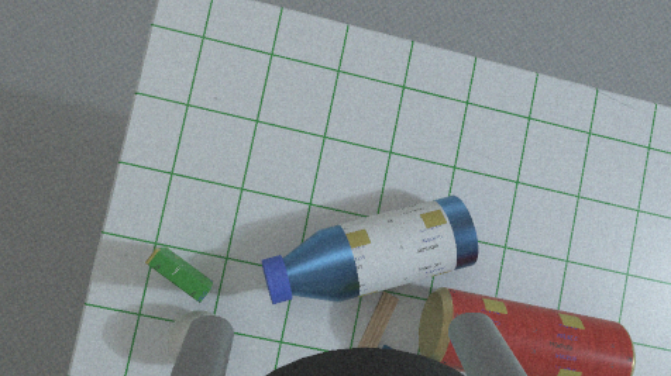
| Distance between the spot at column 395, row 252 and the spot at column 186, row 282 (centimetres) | 13 |
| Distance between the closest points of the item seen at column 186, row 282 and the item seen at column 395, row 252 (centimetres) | 3 |
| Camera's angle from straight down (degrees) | 11 |
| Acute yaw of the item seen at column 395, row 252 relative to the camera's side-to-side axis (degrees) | 15 |
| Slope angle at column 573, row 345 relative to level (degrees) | 14 |
